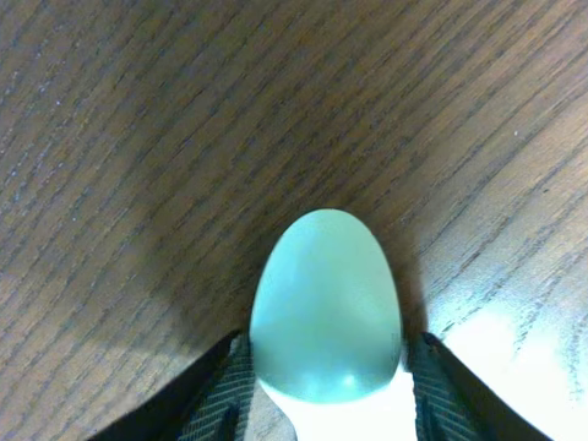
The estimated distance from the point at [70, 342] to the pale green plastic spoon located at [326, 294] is 6.6 centimeters.
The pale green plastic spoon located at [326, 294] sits 8.4 centimeters from the camera.
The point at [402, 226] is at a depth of 8.7 centimeters.
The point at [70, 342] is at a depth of 10.3 centimeters.
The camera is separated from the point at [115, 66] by 8.4 centimeters.
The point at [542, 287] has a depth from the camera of 8.7 centimeters.
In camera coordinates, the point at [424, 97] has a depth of 7.9 centimeters.
